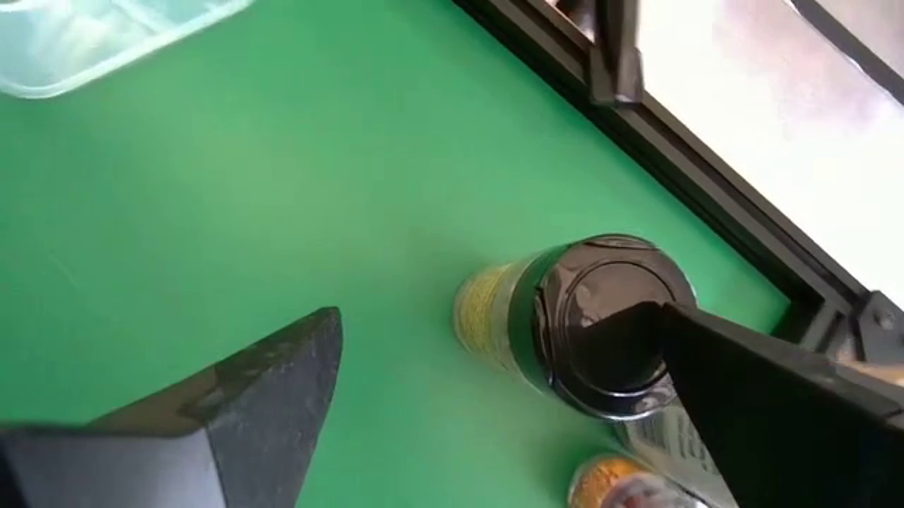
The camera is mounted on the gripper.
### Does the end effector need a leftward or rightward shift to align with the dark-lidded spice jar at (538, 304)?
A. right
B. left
A

